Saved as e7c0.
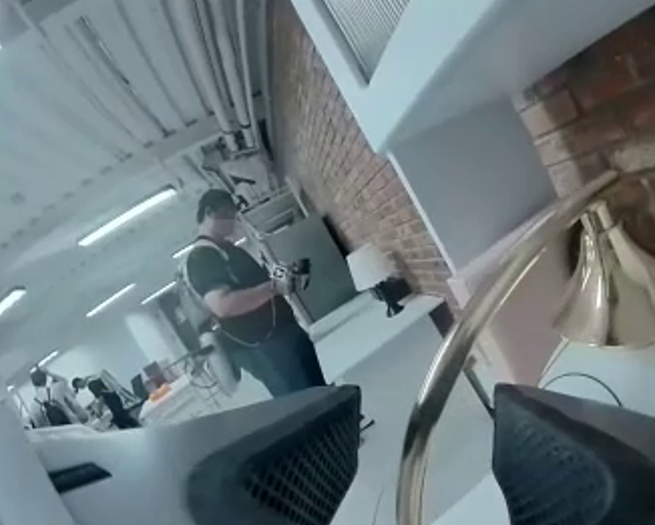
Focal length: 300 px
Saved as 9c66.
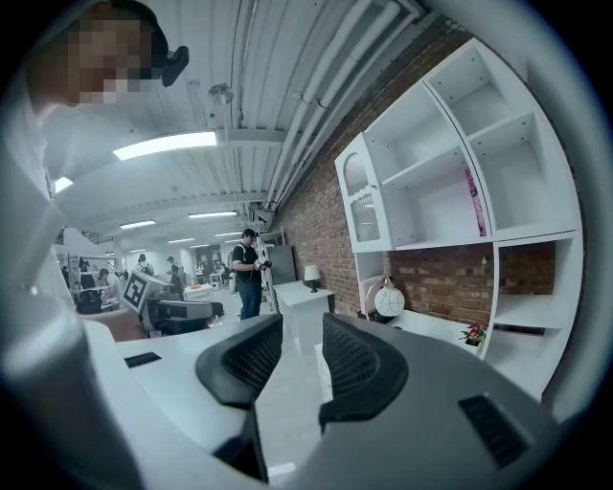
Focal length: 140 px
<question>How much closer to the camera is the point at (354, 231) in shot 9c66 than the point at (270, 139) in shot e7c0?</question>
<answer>2.58 metres</answer>
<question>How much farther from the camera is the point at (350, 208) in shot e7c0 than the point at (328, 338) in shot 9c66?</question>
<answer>1.78 metres</answer>
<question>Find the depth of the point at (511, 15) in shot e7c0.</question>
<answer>Approx. 0.12 metres</answer>
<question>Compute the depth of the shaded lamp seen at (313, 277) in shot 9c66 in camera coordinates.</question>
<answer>Approx. 1.90 metres</answer>
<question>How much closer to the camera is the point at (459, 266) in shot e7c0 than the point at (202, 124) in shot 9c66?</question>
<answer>0.82 metres</answer>
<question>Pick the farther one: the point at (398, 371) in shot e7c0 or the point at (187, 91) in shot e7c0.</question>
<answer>The point at (187, 91) in shot e7c0</answer>
